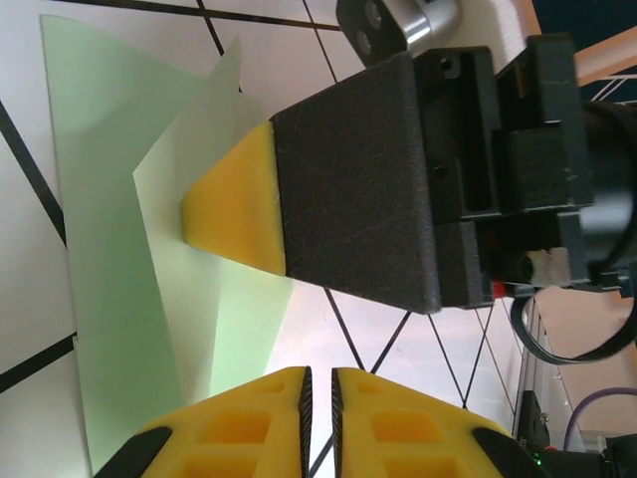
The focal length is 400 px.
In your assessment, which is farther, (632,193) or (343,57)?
(343,57)

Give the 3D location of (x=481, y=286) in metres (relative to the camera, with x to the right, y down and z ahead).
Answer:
(0.040, 0.011, 0.096)

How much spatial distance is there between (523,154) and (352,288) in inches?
1.93

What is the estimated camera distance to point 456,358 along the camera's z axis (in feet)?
1.048

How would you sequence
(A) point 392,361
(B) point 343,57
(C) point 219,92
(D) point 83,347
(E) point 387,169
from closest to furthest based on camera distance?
(E) point 387,169 → (D) point 83,347 → (C) point 219,92 → (A) point 392,361 → (B) point 343,57

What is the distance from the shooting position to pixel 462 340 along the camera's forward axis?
34.0 centimetres

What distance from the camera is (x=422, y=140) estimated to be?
9.0 cm

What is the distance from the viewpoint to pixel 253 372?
15.5 centimetres

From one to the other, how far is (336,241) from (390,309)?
17.6cm

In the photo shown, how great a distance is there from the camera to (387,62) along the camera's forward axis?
0.290 feet

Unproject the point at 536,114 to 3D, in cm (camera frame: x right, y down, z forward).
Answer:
(5.1, -3.0, 9.1)

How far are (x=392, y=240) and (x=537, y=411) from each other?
0.479m

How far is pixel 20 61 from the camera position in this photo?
0.373ft

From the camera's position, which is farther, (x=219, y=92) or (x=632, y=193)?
(x=219, y=92)

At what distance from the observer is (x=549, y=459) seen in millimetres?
374

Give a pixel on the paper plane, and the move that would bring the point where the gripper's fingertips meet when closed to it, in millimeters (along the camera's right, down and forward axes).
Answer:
(109, 199), offset (-68, -48, 32)

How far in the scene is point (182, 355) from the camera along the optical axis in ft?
0.437

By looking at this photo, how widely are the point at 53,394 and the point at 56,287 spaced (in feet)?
0.093
